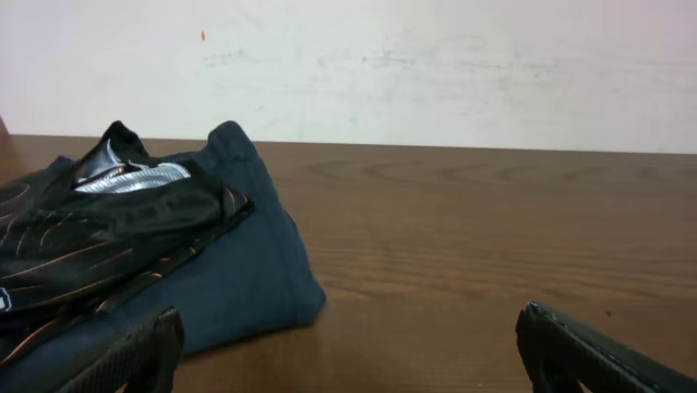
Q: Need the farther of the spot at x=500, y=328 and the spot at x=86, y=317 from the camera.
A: the spot at x=500, y=328
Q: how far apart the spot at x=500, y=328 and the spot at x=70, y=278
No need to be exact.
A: 12 in
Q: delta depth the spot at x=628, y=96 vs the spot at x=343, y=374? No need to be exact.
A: 12 in
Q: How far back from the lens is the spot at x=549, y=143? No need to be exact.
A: 24 in
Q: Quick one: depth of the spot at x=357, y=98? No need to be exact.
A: 23 in
